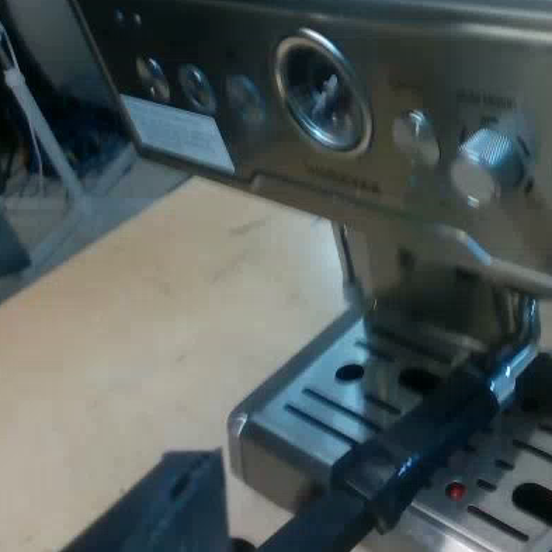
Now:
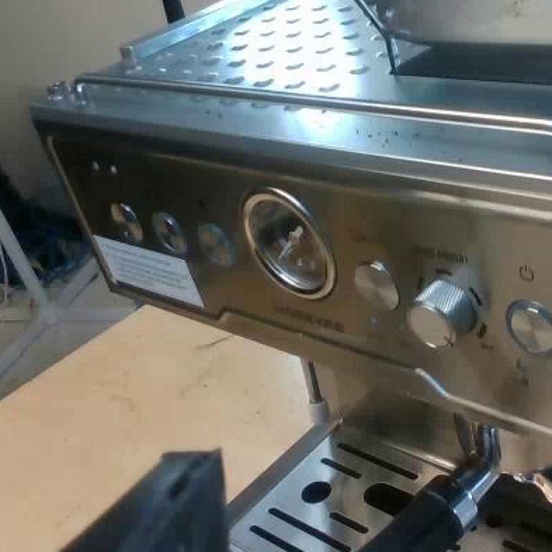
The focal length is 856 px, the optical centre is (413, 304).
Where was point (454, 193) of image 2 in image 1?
[503, 24]
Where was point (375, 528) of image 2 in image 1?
[409, 407]
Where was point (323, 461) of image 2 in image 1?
[357, 344]
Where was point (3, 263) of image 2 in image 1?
[37, 151]
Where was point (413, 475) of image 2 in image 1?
[447, 360]
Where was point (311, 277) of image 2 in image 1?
[346, 133]
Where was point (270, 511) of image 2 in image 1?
[304, 392]
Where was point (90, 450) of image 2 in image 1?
[125, 330]
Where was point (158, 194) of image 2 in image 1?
[184, 44]
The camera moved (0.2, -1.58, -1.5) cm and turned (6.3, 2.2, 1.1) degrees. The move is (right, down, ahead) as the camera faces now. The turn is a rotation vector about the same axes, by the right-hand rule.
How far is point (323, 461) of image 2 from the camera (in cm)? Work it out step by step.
Same point in image 1: (357, 344)
Lens distortion: small
With the camera's turn undone = (357, 344) rotated by (-6.3, -2.2, -1.1) degrees = (325, 441)
Shift in y = 441 - 461 = -20 px
Pixels from centre = 441 - 304 = 137 px
Depth = (focal length * move down - pixels from centre * move ahead) / shift = (856 * (-1.58) - 137 * (-1.5)) / (-20) = (-1352.48 - (-205.5)) / (-20) = -1146.98 / (-20) = 57.3 cm
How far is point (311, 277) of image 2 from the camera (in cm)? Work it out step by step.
Same point in image 1: (346, 133)
Lens distortion: small
With the camera's turn undone = (346, 133) rotated by (-6.3, -2.2, -1.1) degrees = (312, 230)
Shift in y = 230 - 277 = -47 px
Pixels from centre = 230 - 304 = -74 px
Depth = (focal length * move down - pixels from centre * move ahead) / shift = (856 * (-1.58) - (-74) * (-1.5)) / (-47) = (-1352.48 - 111) / (-47) = -1463.48 / (-47) = 31.1 cm
